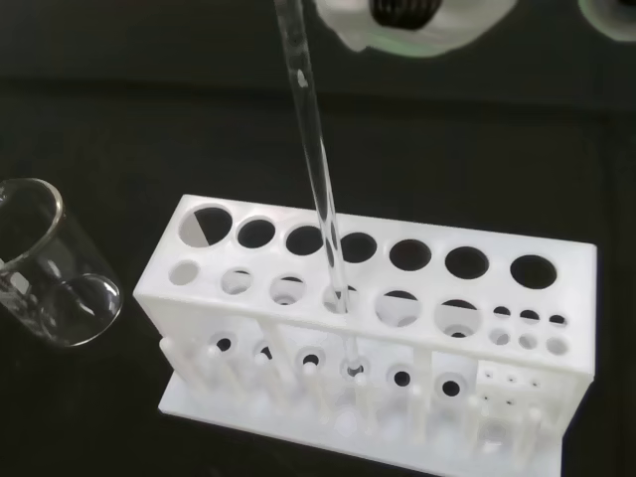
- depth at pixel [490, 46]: 54.6 centimetres
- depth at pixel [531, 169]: 45.5 centimetres
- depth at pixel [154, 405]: 38.0 centimetres
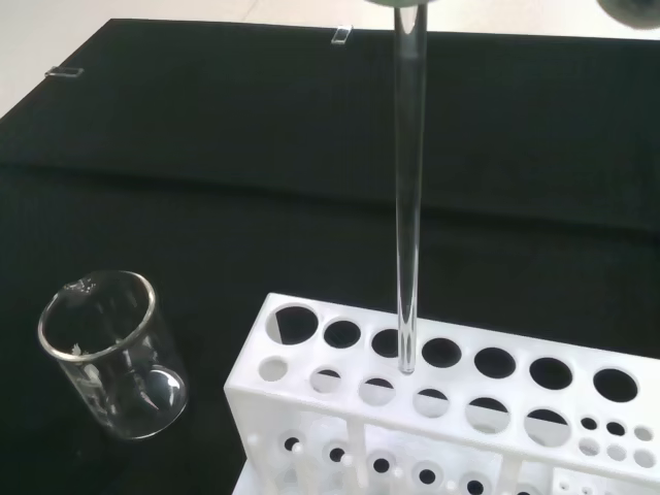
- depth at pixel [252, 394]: 34.3 centimetres
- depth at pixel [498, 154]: 61.7 centimetres
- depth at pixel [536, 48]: 75.6 centimetres
